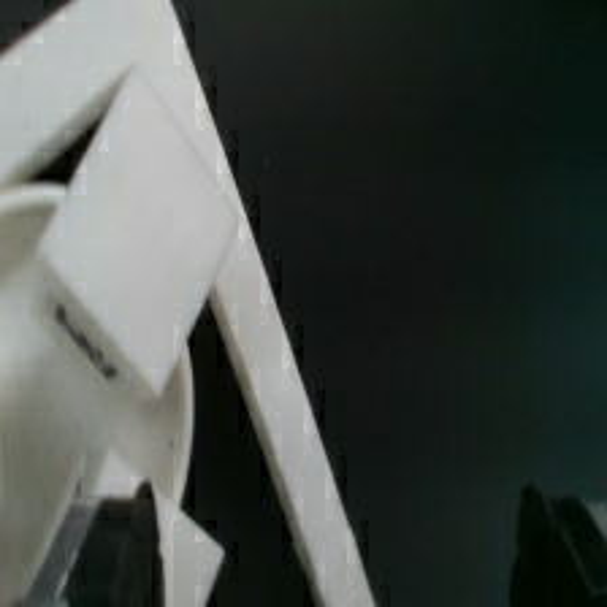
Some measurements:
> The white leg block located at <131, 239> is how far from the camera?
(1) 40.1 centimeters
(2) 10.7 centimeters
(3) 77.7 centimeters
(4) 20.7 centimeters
(2)
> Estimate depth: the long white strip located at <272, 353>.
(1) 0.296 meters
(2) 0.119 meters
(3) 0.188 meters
(3)
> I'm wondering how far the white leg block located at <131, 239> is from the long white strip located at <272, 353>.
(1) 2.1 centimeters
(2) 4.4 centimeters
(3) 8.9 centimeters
(3)
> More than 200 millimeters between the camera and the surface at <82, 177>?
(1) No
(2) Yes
(1)
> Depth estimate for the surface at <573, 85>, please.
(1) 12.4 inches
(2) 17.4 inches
(1)
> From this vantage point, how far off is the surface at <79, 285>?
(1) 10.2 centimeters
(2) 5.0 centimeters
(1)
